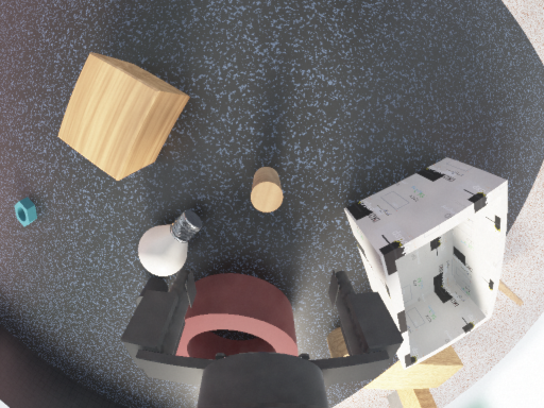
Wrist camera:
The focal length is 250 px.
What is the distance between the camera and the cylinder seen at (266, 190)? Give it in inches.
5.3
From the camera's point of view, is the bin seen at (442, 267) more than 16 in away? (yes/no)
no
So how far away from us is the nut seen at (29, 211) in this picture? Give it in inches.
6.4
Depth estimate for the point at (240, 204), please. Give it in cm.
17.9
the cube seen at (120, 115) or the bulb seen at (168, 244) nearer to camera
cube
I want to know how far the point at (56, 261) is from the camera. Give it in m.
0.197
